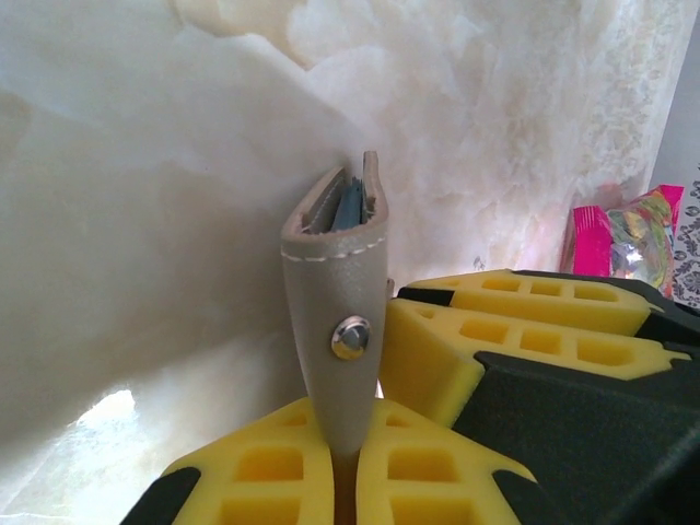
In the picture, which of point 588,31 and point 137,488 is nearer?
point 137,488

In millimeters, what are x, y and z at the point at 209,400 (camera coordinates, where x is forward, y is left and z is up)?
(113, 35, -36)

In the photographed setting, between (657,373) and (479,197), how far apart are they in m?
0.13

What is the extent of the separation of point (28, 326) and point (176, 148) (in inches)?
1.76

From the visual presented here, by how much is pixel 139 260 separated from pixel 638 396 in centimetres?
9.7

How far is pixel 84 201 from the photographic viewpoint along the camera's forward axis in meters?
0.08

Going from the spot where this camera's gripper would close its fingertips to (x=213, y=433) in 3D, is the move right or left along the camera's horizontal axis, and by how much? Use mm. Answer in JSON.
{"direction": "left", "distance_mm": 36}

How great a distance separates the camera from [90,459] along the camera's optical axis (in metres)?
0.09

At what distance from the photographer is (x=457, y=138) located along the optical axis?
174mm

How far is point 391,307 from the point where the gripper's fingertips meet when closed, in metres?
0.03

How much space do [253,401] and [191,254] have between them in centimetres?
5.0

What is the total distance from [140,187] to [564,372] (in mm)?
90

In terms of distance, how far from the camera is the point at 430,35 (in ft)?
0.48

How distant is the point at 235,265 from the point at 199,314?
15mm

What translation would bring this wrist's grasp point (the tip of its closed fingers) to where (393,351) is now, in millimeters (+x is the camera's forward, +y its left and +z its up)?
(13, -12, 13)

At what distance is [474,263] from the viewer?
211 mm

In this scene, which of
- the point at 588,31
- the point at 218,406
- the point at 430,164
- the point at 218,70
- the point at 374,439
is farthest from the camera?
the point at 588,31

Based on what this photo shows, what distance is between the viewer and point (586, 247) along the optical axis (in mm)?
303

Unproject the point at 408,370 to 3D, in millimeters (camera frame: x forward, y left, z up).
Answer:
(100, -15, -24)

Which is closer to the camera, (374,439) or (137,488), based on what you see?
(374,439)

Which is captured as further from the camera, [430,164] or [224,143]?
[430,164]

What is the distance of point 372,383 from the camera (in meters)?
0.07

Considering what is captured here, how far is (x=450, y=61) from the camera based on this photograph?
15.7cm

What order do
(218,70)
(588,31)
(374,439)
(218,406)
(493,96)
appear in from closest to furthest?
(374,439), (218,70), (218,406), (493,96), (588,31)

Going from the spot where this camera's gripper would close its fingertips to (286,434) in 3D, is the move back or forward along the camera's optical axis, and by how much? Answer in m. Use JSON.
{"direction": "back", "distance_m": 0.020}

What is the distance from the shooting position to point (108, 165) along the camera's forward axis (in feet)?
0.27

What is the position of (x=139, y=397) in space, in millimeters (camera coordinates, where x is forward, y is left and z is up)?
(99, 47, -30)
